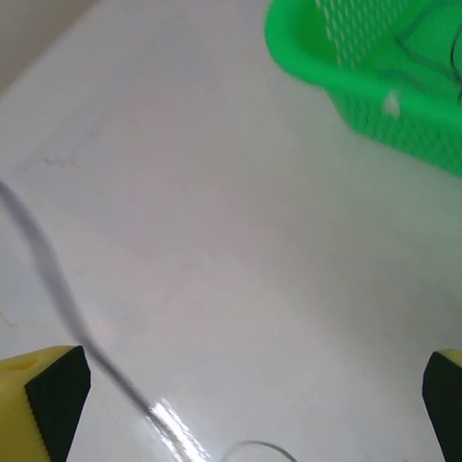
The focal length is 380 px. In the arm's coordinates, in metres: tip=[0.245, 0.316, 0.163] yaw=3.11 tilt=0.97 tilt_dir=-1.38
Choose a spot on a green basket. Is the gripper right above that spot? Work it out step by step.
Green basket: pixel (446, 81)
Spot straight below the gripper: (333, 398)
Error right in the image ≈ 0.102 m
Error up in the image ≈ 0.209 m
Image right, in the arm's axes = (cos(yaw), sin(yaw)) = (cos(3.11), sin(3.11)) = (-1.000, 0.032)
Image up, in the arm's axes = (-sin(yaw), cos(yaw)) = (-0.032, -1.000)
Move = error right · image right + error up · image up = 0.102 · (-1.000, 0.032) + 0.209 · (-0.032, -1.000) = (-0.109, -0.206) m
Goal = tip + move = (0.245, 0.316) + (-0.109, -0.206) = (0.136, 0.110) m
Length of the move = √((-0.109)² + (-0.206)²) = 0.233 m
Lined up (within 0.02 m)? 0.233 ≥ 0.02, so no
